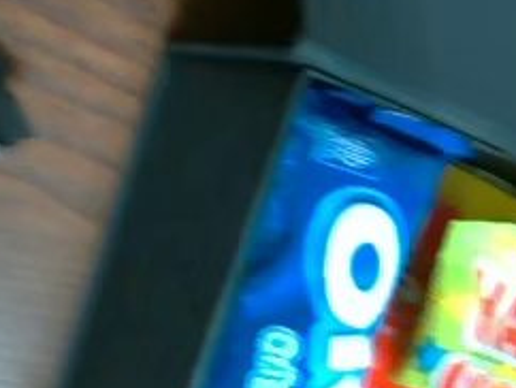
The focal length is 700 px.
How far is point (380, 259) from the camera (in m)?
0.178
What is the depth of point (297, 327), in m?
0.173
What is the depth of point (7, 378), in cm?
23.0
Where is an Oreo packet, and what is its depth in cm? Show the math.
Position in the image: (369, 154)
Opposite edges: (237, 281), (371, 335)
Size in pixels = √((371 − 237)² + (335 − 281)²) = 144 px
True size ≈ 3.8 cm
Depth = focal length × true size ÷ size in pixels = 700 × 3.8 ÷ 144 = 18.5 cm
